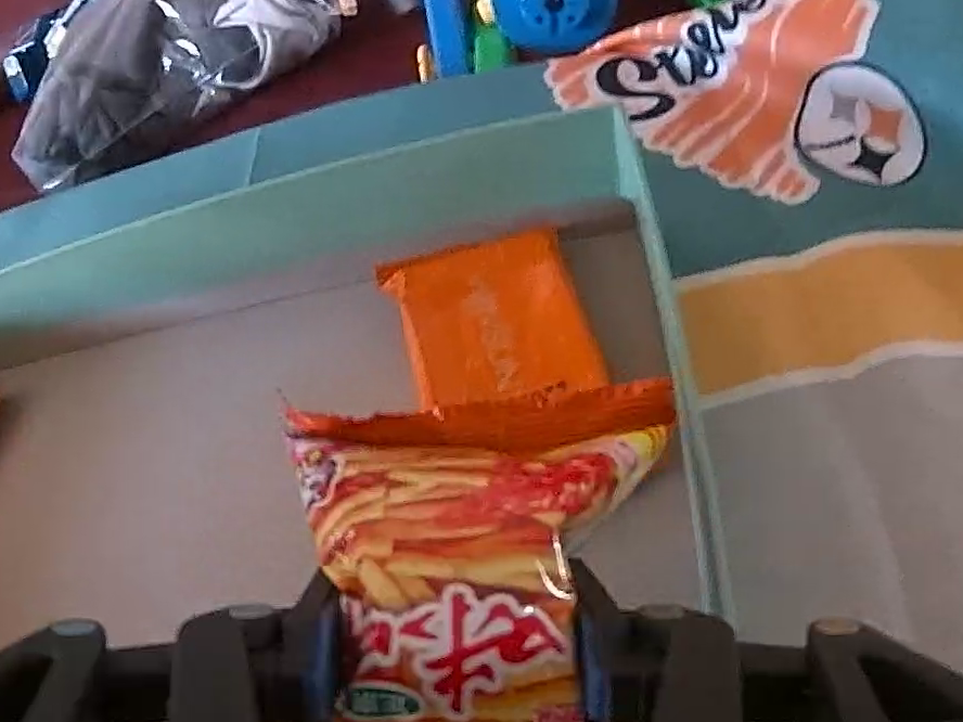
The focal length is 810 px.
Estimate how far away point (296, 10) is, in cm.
52.2
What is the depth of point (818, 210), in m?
0.277
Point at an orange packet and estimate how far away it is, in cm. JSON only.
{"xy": [496, 322], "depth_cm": 25.6}
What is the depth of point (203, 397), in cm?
30.8
